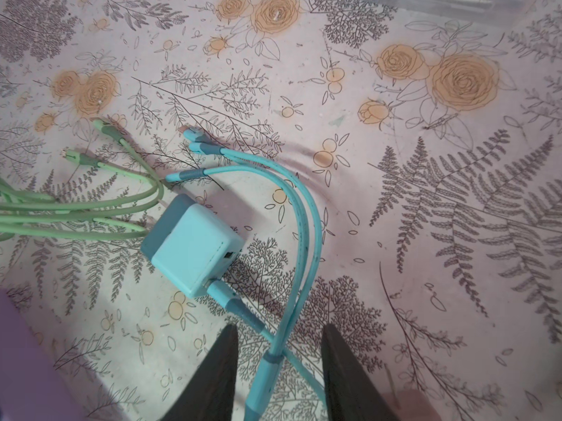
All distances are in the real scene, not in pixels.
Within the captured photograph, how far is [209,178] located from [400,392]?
162 mm

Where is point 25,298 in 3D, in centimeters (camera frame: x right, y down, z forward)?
(-19.2, 6.2, 17.7)

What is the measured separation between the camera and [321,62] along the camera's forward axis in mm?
172

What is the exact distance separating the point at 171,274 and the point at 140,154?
106mm

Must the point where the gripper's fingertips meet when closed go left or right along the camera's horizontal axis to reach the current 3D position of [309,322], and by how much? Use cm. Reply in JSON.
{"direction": "right", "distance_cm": 1.8}

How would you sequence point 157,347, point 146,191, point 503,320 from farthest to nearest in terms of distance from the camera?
point 146,191 > point 157,347 > point 503,320

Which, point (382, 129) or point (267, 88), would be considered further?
point (267, 88)

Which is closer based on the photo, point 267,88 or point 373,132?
point 373,132

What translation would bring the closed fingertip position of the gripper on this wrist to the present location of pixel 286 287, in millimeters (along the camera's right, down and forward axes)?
(5, -5, 47)

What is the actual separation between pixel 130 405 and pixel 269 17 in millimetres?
277

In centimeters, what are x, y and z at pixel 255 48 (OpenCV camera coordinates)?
(-2.1, -12.2, 18.7)

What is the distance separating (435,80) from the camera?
0.15 m

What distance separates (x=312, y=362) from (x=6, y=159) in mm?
307

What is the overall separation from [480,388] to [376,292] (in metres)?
0.06

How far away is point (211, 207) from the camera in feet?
0.54

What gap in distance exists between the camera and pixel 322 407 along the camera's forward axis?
127 mm

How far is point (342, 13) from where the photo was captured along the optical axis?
0.18m

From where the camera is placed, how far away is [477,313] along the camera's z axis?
0.403ft

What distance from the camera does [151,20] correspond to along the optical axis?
217 millimetres

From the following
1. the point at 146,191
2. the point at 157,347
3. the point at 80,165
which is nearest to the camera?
the point at 157,347

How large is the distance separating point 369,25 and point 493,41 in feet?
0.26

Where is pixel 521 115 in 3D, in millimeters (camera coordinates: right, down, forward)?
(142, -53, 139)

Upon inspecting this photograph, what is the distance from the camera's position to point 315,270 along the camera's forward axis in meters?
0.14

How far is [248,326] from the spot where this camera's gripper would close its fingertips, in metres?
0.05

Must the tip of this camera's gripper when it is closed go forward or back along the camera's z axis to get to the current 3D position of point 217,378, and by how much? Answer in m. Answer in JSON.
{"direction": "back", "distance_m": 0.027}

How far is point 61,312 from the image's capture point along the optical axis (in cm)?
16.9

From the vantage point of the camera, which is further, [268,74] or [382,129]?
[268,74]
